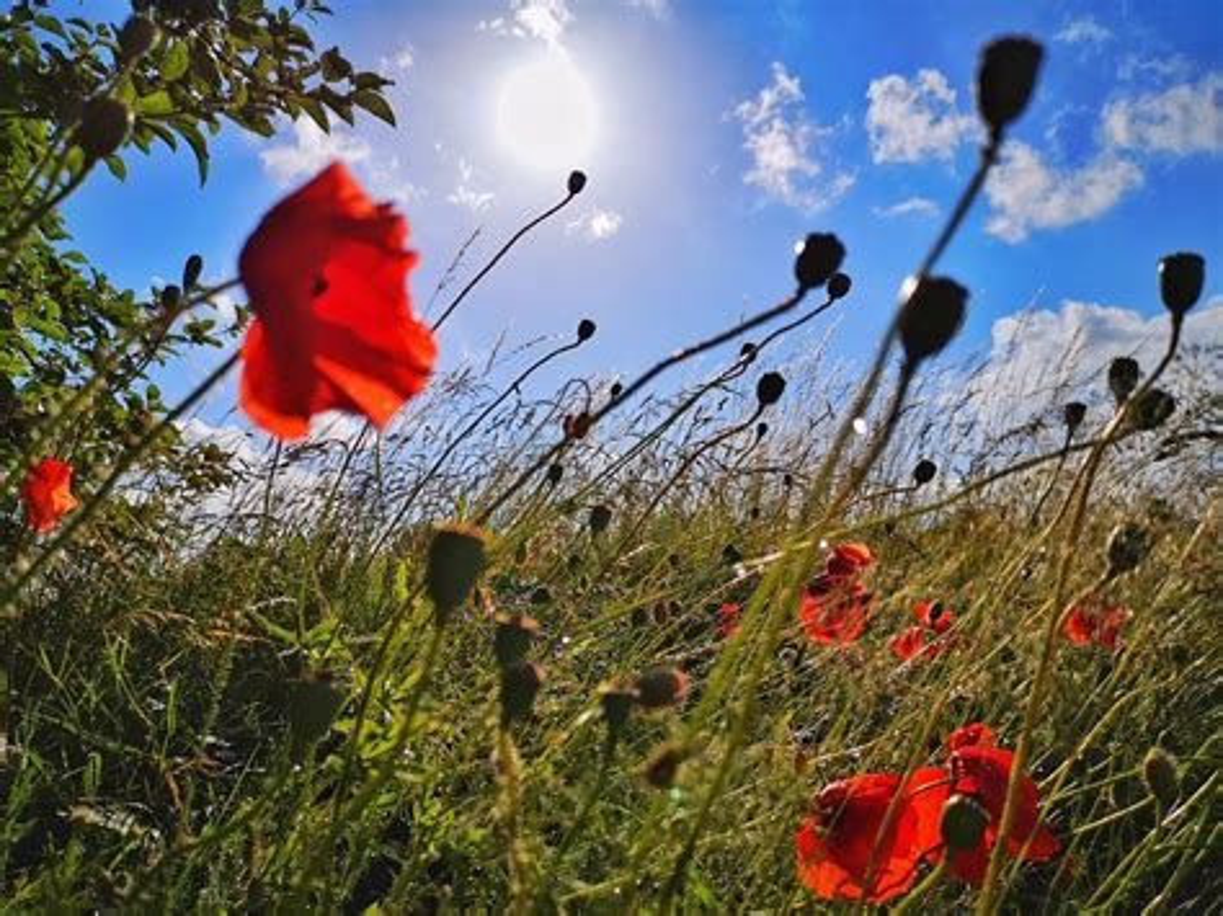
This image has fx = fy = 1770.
Checking: how far is the red poppy flower @ (x=328, y=310) from my camera right now, in inches? A rough figure will do. Number only.
15
Checking: how far is point (x=334, y=223) from my camera right now, in inches? A rough figure will do. Number only.
14
Checking: how far is the seed pod @ (x=1007, y=81) from my camera right now, in inches? A rough figure will do. Number only.
12
Checking: how far is point (x=416, y=352) from my camera right now, in inches? A rough figure will do. Number only.
16
Checking: how far is point (x=272, y=279) from my camera right now, in inches? A rough figure will do. Number only.
14
Checking: how far is point (x=367, y=334) from my camera right now, in inches? A rough figure will do. Number only.
15
In the actual world, the seed pod @ (x=1007, y=81) is how far from point (x=334, y=223), in inches? A rough figure will do. Number only.
5
What's the spatial distance between point (x=272, y=279) and point (x=416, y=352), in inches? A rough figure will do. Number only.
2
